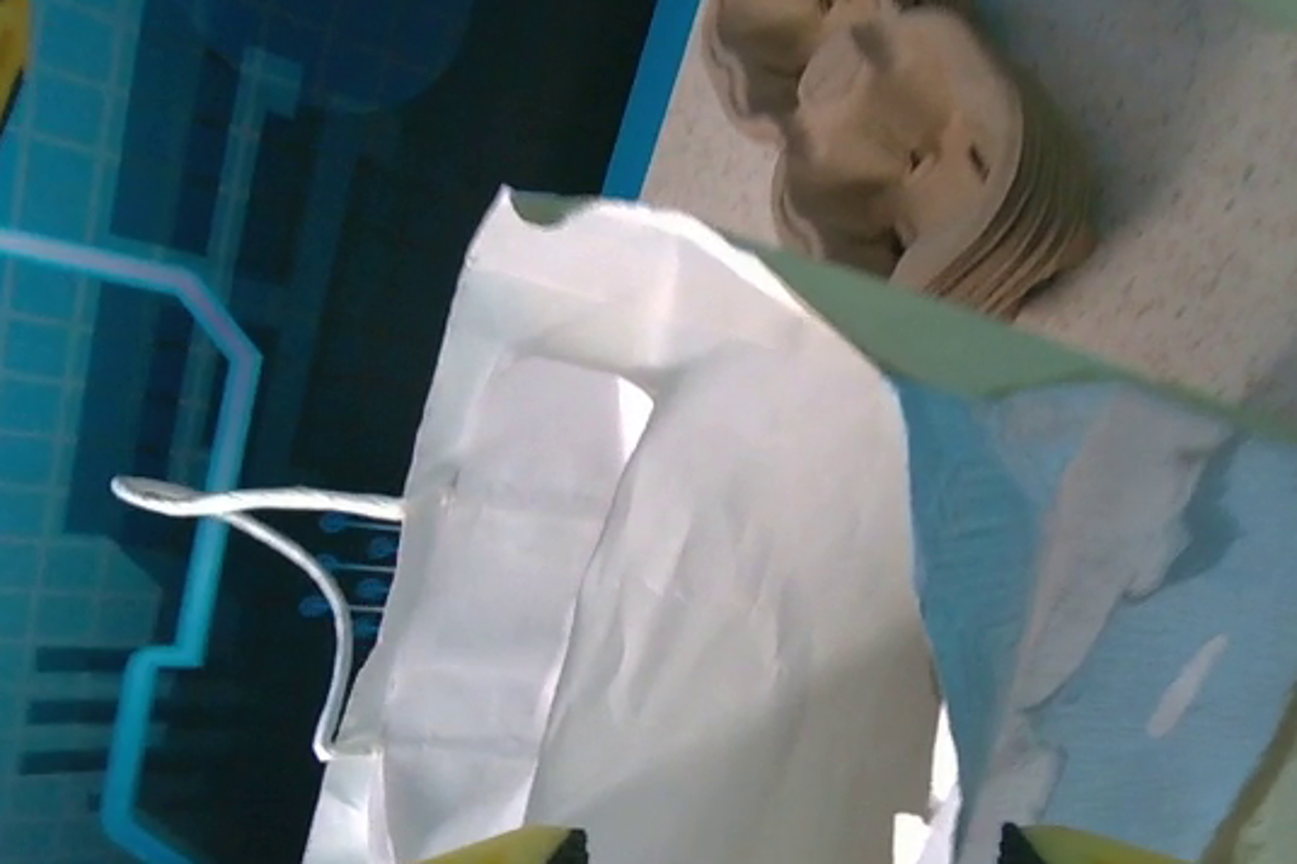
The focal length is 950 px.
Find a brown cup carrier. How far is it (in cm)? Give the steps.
Pixel: (932, 170)
Edges: (793, 105), (1093, 203)
Apparent size = sqrt((1093 - 793)^2 + (203 - 105)^2) = 316 px
Real size: about 12.9 cm
Distance from the camera = focal length * real size / apparent size = 950 * 12.9 / 316 = 38.8 cm
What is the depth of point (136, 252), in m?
0.587
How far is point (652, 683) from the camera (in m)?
0.256
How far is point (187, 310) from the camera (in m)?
0.614
